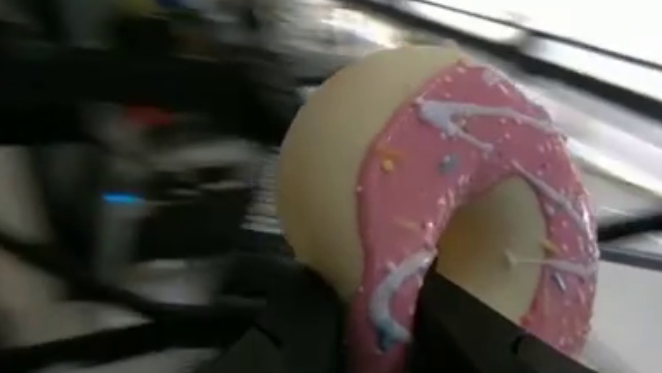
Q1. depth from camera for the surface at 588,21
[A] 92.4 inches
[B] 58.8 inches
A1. A

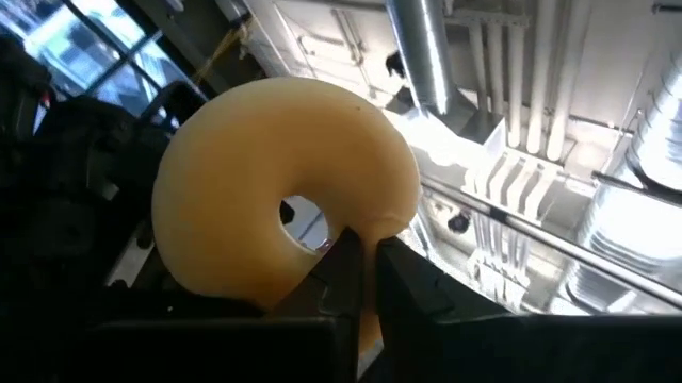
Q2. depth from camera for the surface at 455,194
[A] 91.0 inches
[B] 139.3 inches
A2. B

